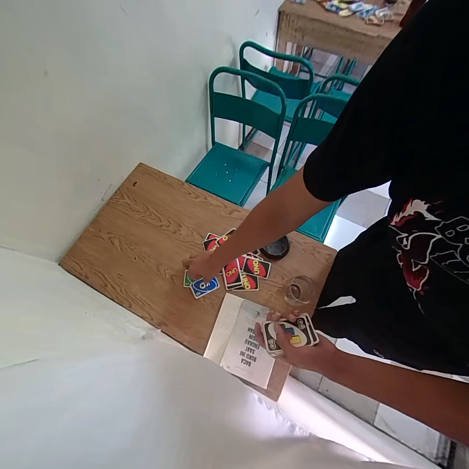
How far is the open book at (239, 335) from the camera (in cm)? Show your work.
Edges: (260, 304), (234, 375)
Real size ≈ 21.8 cm
Size in pixels = √((260 - 234)² + (375 - 304)²) = 76 px
Focal length ≈ 210 px
Depth = focal length · real size / size in pixels = 210 · 21.8 / 76 = 60.2 cm
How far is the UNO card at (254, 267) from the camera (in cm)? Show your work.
Edges: (243, 263), (270, 271)
Real size ≈ 8.9 cm
Size in pixels = √((270 - 243)² + (271 - 263)²) = 28 px
Depth = focal length · real size / size in pixels = 210 · 8.9 / 28 = 66.8 cm
